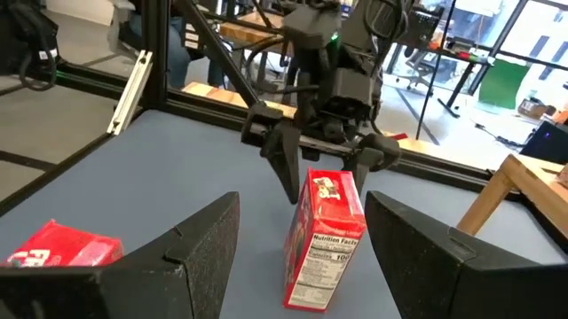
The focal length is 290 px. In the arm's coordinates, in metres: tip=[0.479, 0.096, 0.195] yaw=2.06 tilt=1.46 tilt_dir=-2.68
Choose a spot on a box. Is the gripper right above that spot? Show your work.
Box: pixel (59, 246)
Going straight down, the gripper lands: below the image
Error right in the image ≈ -0.113 m
Error up in the image ≈ 0.020 m
Image right, in the arm's axes = (cos(yaw), sin(yaw)) = (cos(2.06), sin(2.06)) = (-0.470, 0.883)
Image up, in the arm's axes = (-sin(yaw), cos(yaw)) = (-0.883, -0.470)
Move = error right · image right + error up · image up = -0.113 · (-0.470, 0.883) + 0.020 · (-0.883, -0.470) = (0.035, -0.109) m
New position = tip + move = (0.479, 0.096) + (0.035, -0.109) = (0.514, -0.013) m
Distance to move = √(0.035² + (-0.109)²) = 0.114 m
Lined up (within 0.02 m)? 0.114 ≥ 0.02, so no
